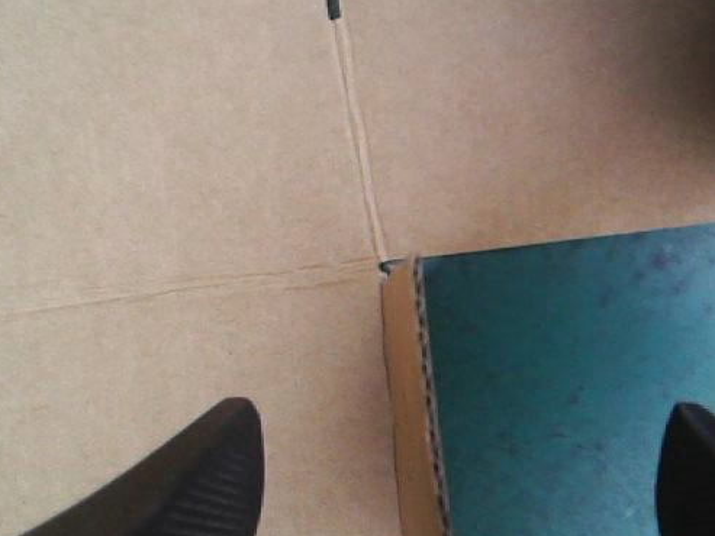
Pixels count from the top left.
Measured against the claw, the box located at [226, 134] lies left.
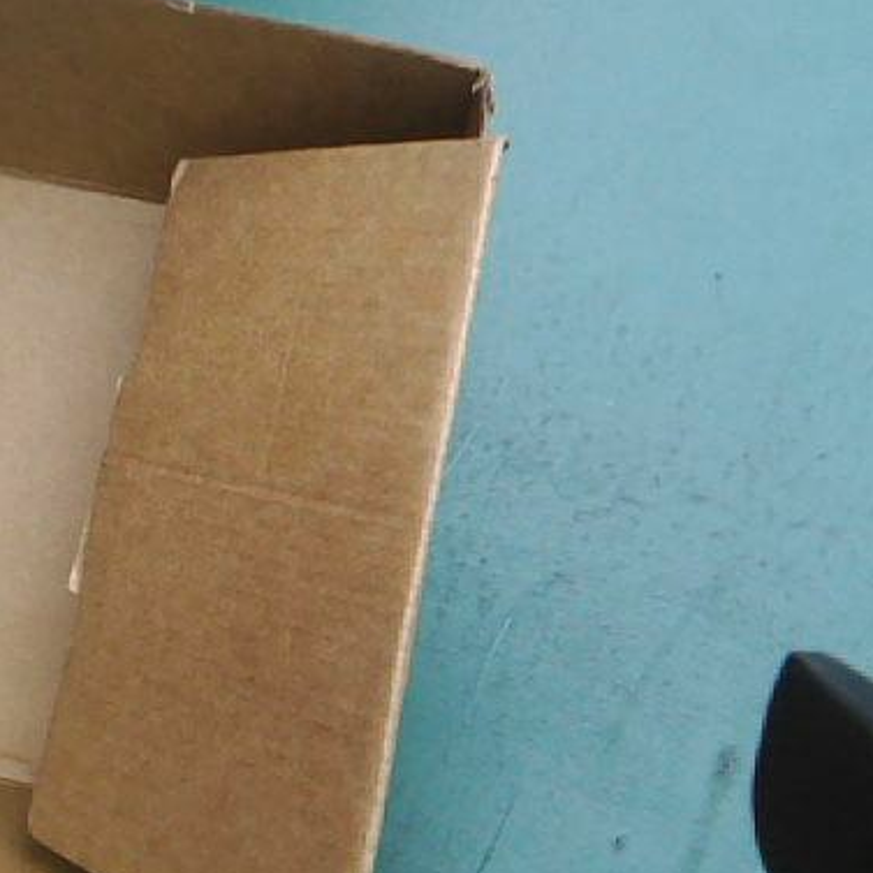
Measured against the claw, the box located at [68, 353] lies left.
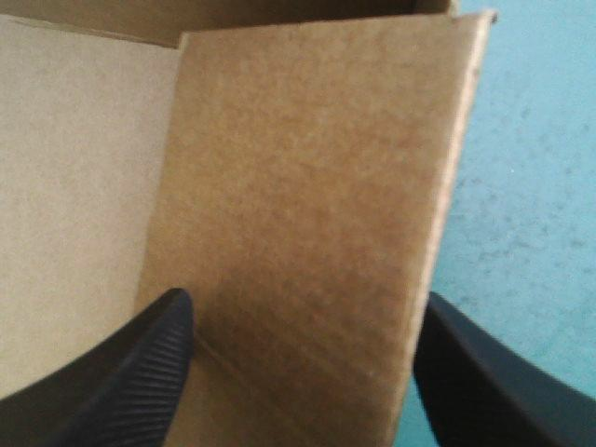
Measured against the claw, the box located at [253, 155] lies left.
